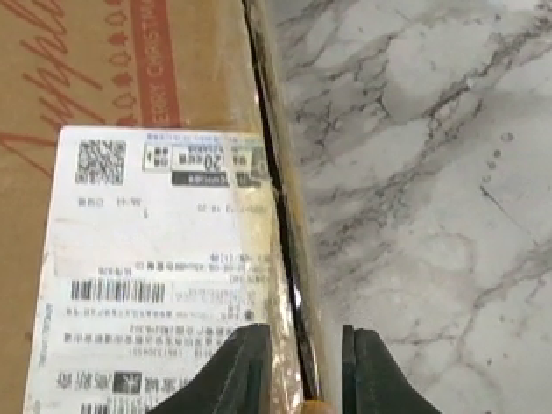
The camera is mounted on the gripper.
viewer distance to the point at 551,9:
39.9 centimetres.
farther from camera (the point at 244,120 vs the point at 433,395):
The point at 433,395.
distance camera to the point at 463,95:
38.5 centimetres.
